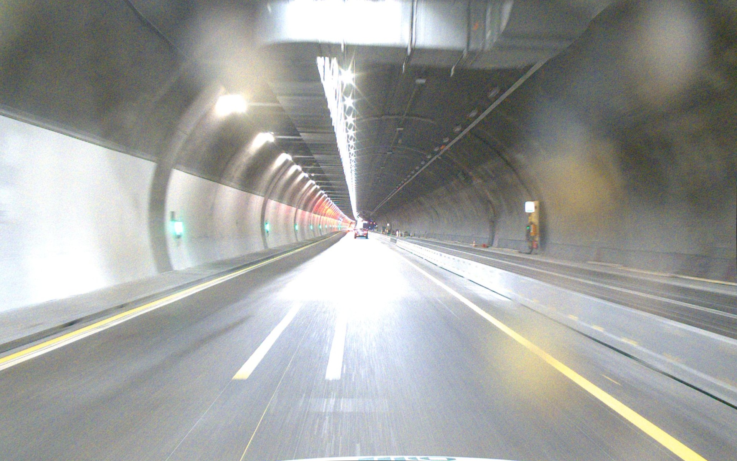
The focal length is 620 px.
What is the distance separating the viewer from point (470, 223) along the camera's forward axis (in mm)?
60186

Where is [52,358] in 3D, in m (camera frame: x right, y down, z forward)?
(-3.71, 1.44, 7.13)

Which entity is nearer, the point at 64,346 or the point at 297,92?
the point at 64,346

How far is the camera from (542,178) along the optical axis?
111 ft

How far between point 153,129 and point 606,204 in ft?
63.8

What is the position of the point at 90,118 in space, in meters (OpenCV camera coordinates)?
(-5.77, -2.11, 12.61)

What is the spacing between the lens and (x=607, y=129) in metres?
23.4

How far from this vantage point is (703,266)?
19.5 metres

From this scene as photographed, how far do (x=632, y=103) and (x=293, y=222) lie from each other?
3917 cm

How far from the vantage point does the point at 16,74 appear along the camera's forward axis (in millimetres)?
9736

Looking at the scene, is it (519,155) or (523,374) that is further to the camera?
(519,155)

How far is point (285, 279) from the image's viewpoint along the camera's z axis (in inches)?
713

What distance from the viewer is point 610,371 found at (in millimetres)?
6724

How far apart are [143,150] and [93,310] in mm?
6507

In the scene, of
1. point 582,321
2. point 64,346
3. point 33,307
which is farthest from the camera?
point 33,307

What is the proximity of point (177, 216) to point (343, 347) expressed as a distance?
13.5 meters

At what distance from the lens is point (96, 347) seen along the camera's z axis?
25.7 feet

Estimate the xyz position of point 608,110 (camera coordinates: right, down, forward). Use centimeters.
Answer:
(835, -394, 2207)

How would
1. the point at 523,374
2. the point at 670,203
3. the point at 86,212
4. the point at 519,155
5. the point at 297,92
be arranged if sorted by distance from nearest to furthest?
1. the point at 523,374
2. the point at 86,212
3. the point at 297,92
4. the point at 670,203
5. the point at 519,155

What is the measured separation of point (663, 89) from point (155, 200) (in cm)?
1523

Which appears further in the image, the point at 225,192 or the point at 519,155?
the point at 519,155

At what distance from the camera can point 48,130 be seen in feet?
36.8

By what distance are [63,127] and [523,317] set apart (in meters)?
9.13
